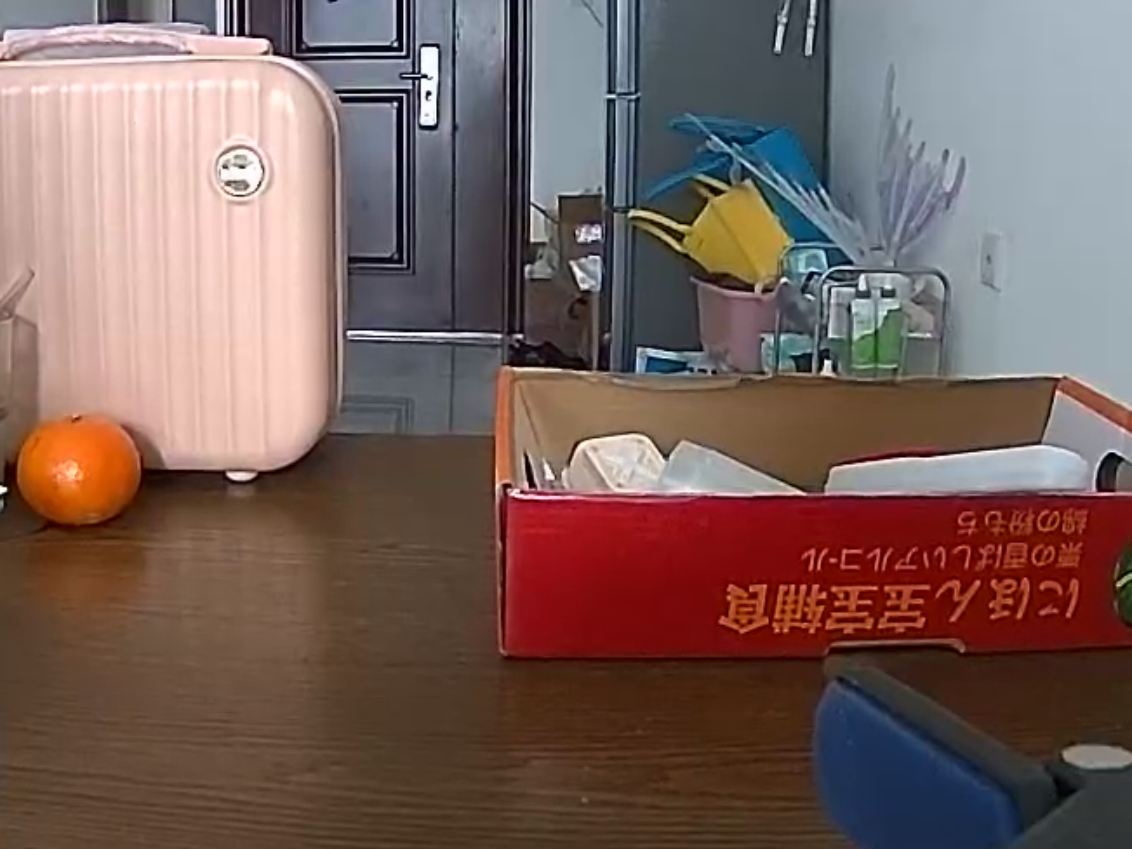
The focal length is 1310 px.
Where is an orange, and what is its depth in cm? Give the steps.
Pixel: (79, 470)
Opposite edges: (16, 469), (141, 469)
Apparent span = 141 - 16 = 125 px
Real span: about 6.6 cm
Depth = focal length * real span / apparent span = 1310 * 6.6 / 125 = 69.2 cm
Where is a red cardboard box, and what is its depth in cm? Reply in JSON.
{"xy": [1131, 566], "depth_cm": 47.9}
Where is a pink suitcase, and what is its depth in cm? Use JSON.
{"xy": [155, 173], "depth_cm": 69.5}
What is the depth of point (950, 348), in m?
2.238
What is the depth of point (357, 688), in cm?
48.8
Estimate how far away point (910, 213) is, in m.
2.490
